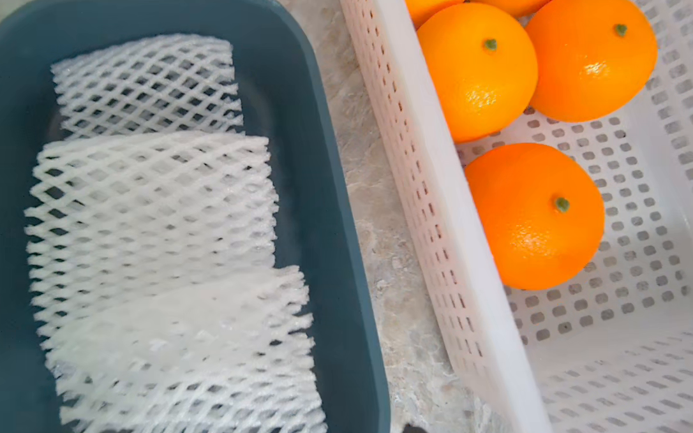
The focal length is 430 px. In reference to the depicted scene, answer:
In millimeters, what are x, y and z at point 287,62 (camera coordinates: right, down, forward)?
(-33, -78, 226)

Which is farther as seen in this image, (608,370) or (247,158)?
(608,370)

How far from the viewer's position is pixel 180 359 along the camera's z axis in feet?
0.53

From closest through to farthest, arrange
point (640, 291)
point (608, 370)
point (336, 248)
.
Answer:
1. point (336, 248)
2. point (608, 370)
3. point (640, 291)

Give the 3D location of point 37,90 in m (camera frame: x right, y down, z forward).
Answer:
(-0.158, -0.060, 0.192)

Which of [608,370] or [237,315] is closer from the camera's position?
[237,315]

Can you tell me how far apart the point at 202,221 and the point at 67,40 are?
0.400 feet

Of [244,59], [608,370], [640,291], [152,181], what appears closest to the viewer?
[152,181]

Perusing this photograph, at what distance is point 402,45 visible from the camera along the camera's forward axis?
0.597 ft

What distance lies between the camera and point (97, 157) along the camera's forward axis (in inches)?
6.18

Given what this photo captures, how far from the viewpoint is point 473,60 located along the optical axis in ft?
0.80

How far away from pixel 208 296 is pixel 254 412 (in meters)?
0.05

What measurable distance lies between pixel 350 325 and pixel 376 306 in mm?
61

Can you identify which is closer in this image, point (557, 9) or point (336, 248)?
point (336, 248)

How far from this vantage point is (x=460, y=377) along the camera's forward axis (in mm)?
258

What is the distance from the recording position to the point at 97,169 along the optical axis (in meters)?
0.16

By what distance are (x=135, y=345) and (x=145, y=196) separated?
0.181 feet

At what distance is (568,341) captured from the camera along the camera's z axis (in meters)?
0.29

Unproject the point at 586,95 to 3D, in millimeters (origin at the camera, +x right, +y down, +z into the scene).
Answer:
(134, -66, 275)

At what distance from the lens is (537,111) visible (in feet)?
0.99

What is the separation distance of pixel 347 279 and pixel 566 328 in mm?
159

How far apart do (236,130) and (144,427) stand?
0.14m

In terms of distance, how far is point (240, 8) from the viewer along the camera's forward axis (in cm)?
21.0
